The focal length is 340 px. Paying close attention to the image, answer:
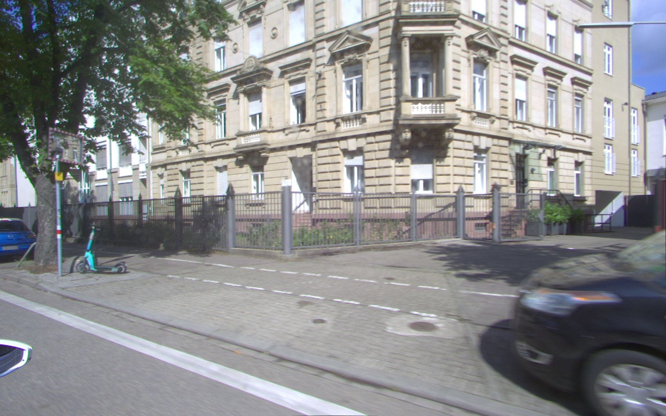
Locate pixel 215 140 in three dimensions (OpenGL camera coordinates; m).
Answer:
(-7.16, 4.33, -20.71)

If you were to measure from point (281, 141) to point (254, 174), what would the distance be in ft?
9.13

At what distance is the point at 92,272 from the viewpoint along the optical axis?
28.7ft

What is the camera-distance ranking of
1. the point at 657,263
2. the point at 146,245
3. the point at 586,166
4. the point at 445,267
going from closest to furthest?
1. the point at 657,263
2. the point at 445,267
3. the point at 146,245
4. the point at 586,166

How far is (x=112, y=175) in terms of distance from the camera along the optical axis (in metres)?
27.3

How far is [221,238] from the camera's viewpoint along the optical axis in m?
15.5

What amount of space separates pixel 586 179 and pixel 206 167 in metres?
23.3

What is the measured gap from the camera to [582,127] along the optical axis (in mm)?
20590

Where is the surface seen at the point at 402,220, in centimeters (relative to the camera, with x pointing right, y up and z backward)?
(295, -26, -1460)

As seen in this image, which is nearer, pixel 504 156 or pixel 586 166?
pixel 504 156

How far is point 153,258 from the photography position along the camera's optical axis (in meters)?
11.1

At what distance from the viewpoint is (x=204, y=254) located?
1158 centimetres

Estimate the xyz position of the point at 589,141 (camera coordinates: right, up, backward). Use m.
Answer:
(15.67, 4.30, -20.80)

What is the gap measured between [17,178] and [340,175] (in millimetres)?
45016

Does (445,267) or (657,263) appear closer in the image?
(657,263)

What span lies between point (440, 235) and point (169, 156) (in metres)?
18.6

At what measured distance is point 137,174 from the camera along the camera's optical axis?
1009 inches

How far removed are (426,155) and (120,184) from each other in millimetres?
24287

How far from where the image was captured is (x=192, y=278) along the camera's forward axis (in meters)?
7.87

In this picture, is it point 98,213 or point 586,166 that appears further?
point 586,166

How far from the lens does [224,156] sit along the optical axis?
67.0 feet

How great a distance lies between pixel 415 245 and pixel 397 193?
8.81ft

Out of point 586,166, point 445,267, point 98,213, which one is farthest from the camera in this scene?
point 586,166
